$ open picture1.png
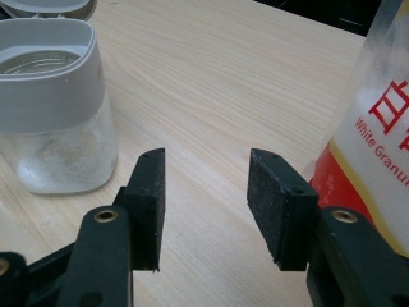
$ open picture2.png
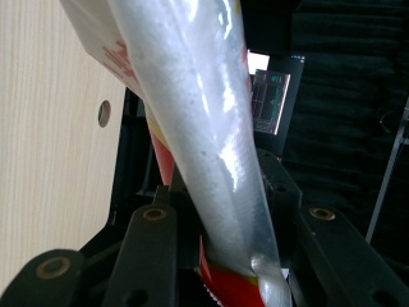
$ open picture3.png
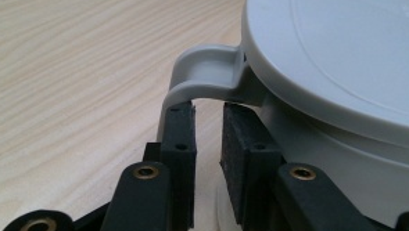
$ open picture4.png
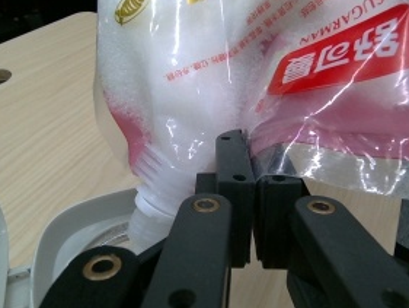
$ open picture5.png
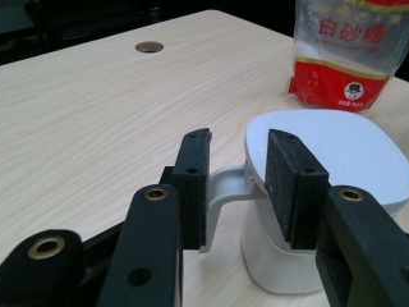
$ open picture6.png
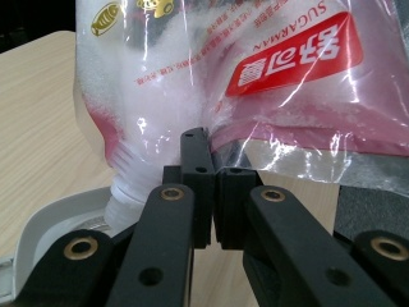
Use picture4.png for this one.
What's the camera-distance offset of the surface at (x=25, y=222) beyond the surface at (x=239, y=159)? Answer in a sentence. From the camera, the surface at (x=25, y=222) is more distant than the surface at (x=239, y=159) by 17.3 cm.
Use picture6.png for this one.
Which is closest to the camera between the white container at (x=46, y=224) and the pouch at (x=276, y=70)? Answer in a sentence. Looking at the white container at (x=46, y=224) and the pouch at (x=276, y=70), the camera sits closer to the pouch.
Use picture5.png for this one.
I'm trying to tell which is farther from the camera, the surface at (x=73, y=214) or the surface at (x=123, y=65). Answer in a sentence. Comparing how far the surface at (x=73, y=214) and the surface at (x=123, y=65) are from the camera, the farther is the surface at (x=123, y=65).
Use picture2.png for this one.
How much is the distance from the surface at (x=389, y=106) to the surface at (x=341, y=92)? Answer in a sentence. From the surface at (x=389, y=106) to the surface at (x=341, y=92) it is 32.0 cm.
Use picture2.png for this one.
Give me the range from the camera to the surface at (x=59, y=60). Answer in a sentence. The camera is separated from the surface at (x=59, y=60) by 33.8 cm.
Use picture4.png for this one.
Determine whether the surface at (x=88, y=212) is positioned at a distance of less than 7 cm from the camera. No.
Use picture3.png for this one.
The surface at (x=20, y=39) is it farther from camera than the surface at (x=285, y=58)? Yes.
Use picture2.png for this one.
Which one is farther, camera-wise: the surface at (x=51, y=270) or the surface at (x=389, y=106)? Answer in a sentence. Seen from the camera, of the surface at (x=51, y=270) and the surface at (x=389, y=106) the further one is the surface at (x=389, y=106).
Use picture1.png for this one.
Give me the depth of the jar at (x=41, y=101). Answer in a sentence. The jar at (x=41, y=101) sits 14.0 cm from the camera.
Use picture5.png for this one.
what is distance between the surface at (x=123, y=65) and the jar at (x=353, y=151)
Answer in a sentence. Between the surface at (x=123, y=65) and the jar at (x=353, y=151), the distance is 38.3 cm.
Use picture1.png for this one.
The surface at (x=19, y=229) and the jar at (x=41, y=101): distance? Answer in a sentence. The vector from the surface at (x=19, y=229) to the jar at (x=41, y=101) has a length of 9.9 cm.
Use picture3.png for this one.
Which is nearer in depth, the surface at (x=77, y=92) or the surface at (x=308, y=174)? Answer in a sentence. Between the surface at (x=77, y=92) and the surface at (x=308, y=174), the one more in the foreground is the surface at (x=308, y=174).
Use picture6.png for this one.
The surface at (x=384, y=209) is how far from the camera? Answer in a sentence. Looking through the camera, the surface at (x=384, y=209) is about 107.5 cm away.
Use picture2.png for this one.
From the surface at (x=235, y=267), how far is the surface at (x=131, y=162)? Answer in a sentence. Going straight from the surface at (x=235, y=267) to the surface at (x=131, y=162) covers 131.8 cm.
